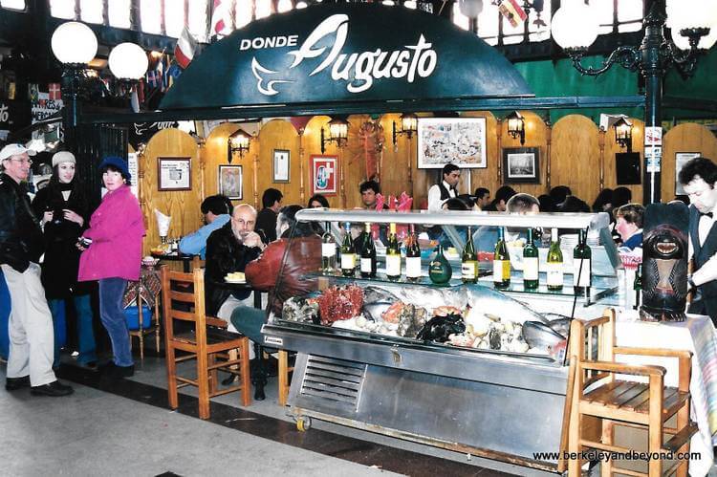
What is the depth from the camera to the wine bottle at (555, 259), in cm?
414.1
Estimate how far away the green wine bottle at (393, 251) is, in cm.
465.6
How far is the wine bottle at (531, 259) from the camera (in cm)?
423.0
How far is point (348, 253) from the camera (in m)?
4.90
